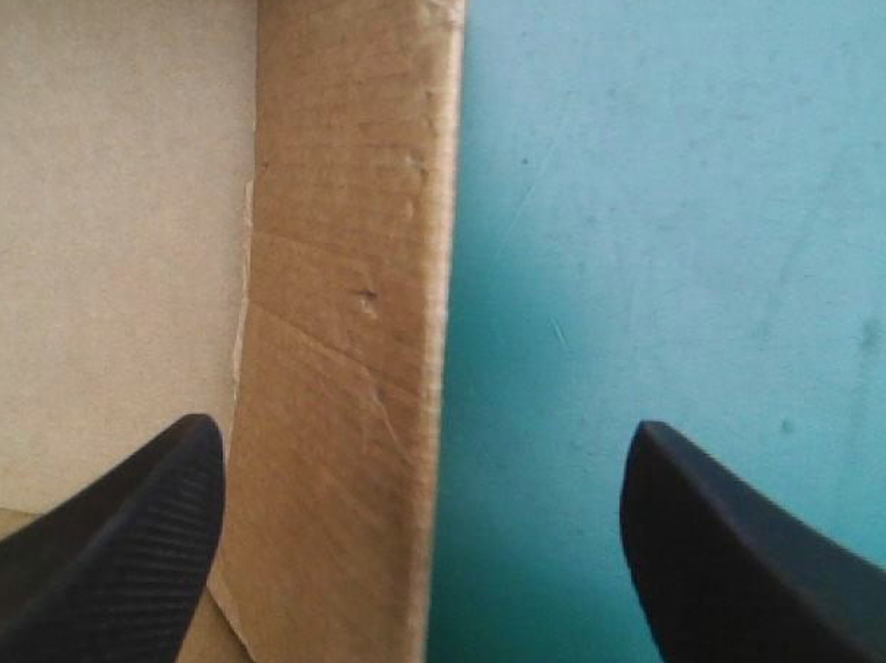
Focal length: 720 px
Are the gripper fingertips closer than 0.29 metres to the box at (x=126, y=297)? yes
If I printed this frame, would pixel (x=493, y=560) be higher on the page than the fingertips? no
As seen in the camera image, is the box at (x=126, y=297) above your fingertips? yes
